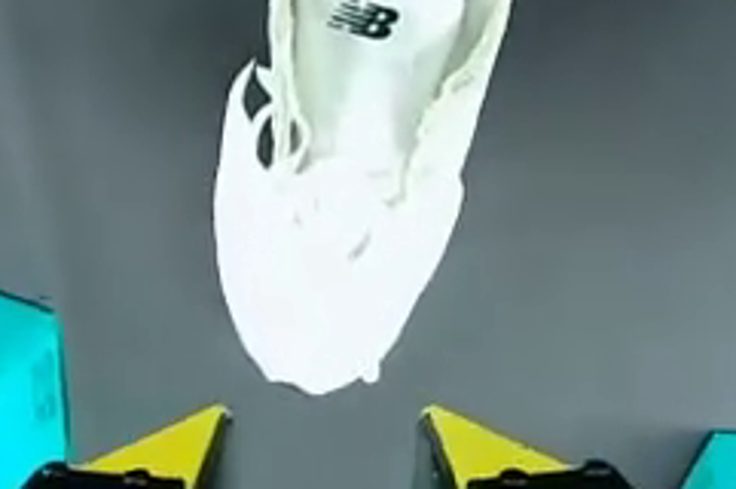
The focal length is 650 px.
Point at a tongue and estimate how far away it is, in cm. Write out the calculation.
Location: (377, 32)
Edge pixels: (293, 50), (440, 81)
Size in pixels = sqrt((440 - 293)^2 + (81 - 50)^2) = 150 px
Physical size ≈ 4.8 cm
Distance from the camera = focal length * physical size / size in pixels = 650 * 4.8 / 150 = 20.8 cm
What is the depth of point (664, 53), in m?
0.270
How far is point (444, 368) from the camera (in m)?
0.329
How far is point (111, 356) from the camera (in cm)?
36.4
